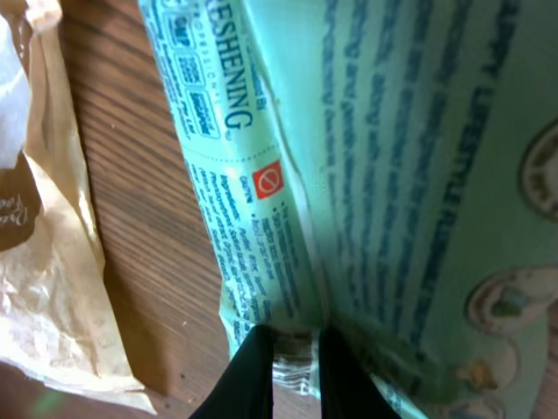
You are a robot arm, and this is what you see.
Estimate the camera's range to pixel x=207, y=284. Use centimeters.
12
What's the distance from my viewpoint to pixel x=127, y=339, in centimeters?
16
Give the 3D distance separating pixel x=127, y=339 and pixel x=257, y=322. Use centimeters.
9
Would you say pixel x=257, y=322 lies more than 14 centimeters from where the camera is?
no
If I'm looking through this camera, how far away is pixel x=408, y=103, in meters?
0.06
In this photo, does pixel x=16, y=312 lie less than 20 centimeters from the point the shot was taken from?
yes
